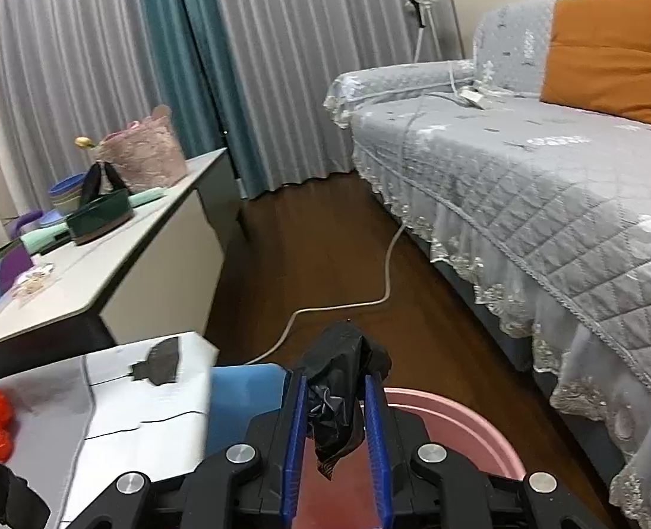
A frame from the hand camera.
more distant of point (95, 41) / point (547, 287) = point (95, 41)
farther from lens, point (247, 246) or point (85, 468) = point (247, 246)
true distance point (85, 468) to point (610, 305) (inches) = 20.8
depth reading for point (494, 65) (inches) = 52.0
